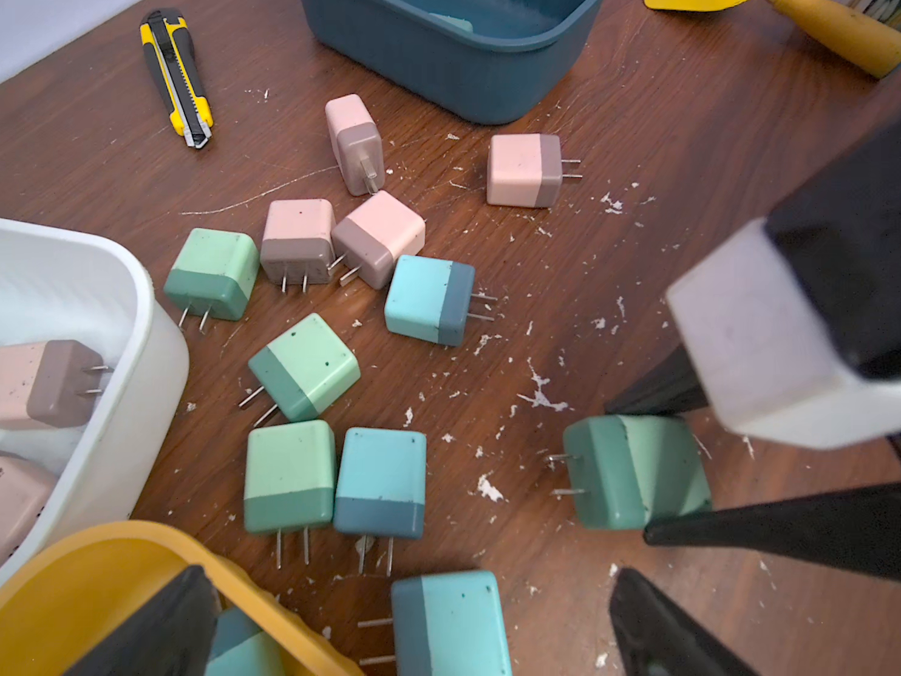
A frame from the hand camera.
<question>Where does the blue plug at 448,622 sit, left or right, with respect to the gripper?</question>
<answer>Relative to the gripper, the blue plug at 448,622 is on the right.</answer>
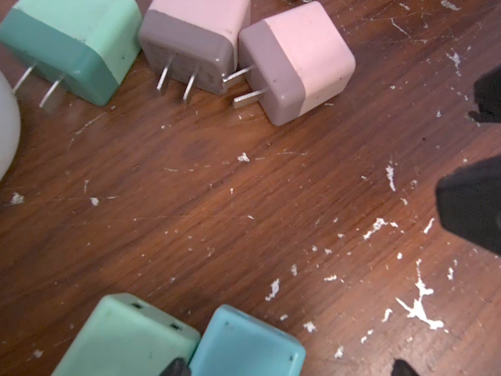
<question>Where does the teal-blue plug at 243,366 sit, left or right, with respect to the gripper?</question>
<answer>Relative to the gripper, the teal-blue plug at 243,366 is on the left.</answer>
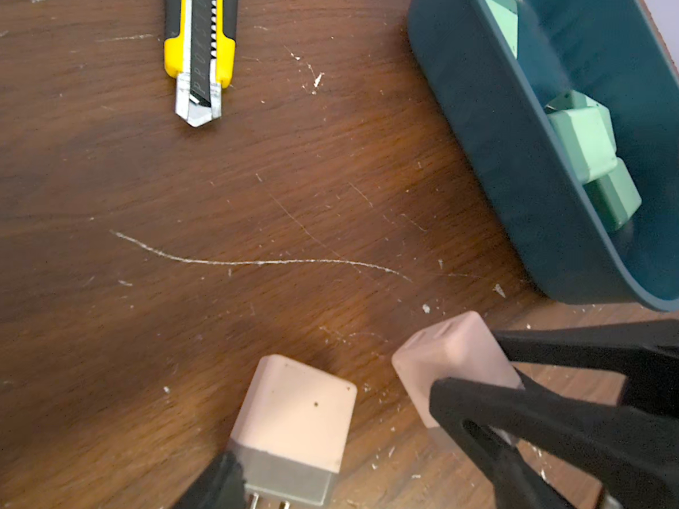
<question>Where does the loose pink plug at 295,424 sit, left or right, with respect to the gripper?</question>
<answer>Relative to the gripper, the loose pink plug at 295,424 is on the left.</answer>
